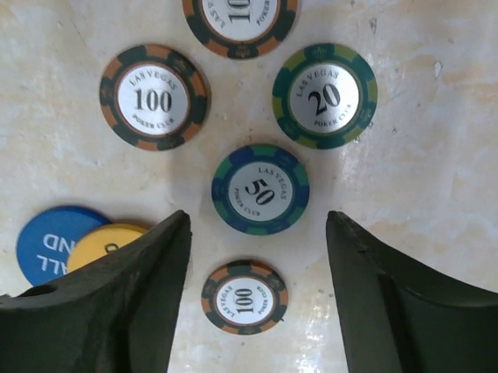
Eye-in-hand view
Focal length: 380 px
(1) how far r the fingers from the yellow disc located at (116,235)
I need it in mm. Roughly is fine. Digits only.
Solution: 60
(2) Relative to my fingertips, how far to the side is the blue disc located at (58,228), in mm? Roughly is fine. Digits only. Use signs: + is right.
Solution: -85
